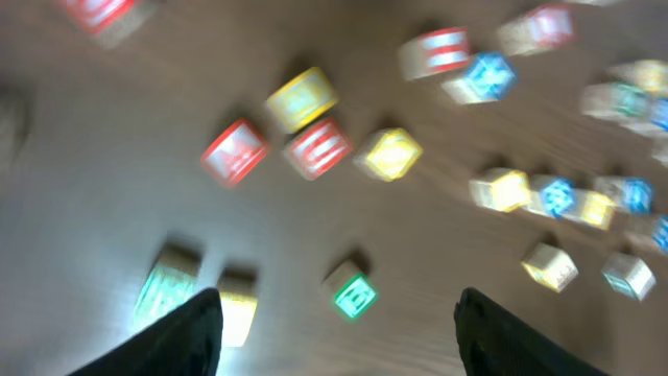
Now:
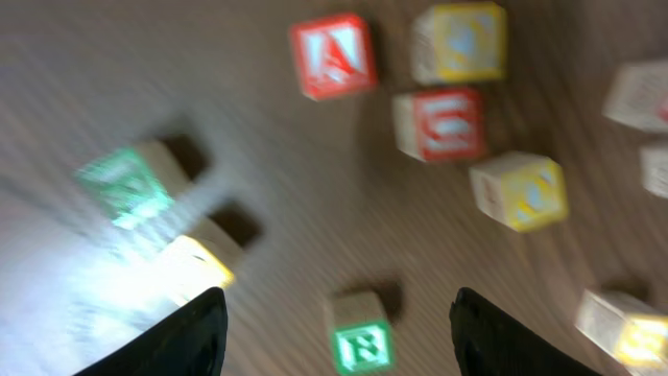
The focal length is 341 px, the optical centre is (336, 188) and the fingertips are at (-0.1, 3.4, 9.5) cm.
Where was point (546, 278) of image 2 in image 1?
[441, 188]
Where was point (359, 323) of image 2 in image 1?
[346, 282]
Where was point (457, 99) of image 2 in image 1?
[320, 128]
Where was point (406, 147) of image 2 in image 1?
[306, 176]
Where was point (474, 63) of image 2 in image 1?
[317, 104]
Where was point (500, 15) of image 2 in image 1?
[317, 72]
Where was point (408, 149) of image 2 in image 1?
[307, 176]
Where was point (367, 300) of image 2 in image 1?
[346, 266]
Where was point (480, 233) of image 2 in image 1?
[386, 191]
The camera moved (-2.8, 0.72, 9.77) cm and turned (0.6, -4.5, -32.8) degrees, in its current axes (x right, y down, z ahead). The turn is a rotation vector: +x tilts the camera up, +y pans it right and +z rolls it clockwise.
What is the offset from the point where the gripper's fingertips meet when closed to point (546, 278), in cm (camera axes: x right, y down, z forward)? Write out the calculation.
In image 1: (441, 188)
Lens distortion: small
Corrected for the turn = (441, 188) rotated by (-0.6, 4.5, 32.8) degrees = (451, 257)
Shift in x = 451 − 546 = -95 px
Pixels from centre = 451 − 336 = 115 px
Depth = (focal length × move right − pixels from centre × move ahead) / shift = (341 × (-2.8) − 115 × 9.77) / (-95) = (-954.8 − 1123.55) / (-95) = -2078.35 / (-95) = 21.9 cm
Right of the camera ≈ 13.7 cm
Down from the camera ≈ 5.9 cm
Offset = (right, down, depth) − fingertips = (13.7, 5.9, 21.9) − (-0.1, 3.4, 9.5) = (13.8, 2.5, 12.4) cm
Between the fingers? no
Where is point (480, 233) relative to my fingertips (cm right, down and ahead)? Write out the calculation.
In image 1: (386, 191)
Lens distortion: small
Corrected for the turn = (386, 191) rotated by (-0.6, 4.5, 32.8) degrees = (402, 229)
Shift in x = 402 − 480 = -78 px
Pixels from centre = 402 − 336 = 66 px
Depth = (focal length × move right − pixels from centre × move ahead) / shift = (341 × (-2.8) − 66 × 9.77) / (-78) = (-954.8 − 644.82) / (-78) = -1599.62 / (-78) = 20.5 cm
Right of the camera = (x − centre x) × depth / focal length = (480 − 336) × 20.5 / 341 = 8.7 cm
Down from the camera = (y − centre y) × depth / focal length = (233 − 188) × 20.5 / 341 = 2.7 cm
Offset = (right, down, depth) − fingertips = (8.7, 2.7, 20.5) − (-0.1, 3.4, 9.5) = (8.8, -0.7, 11.0) cm
Between the fingers? no
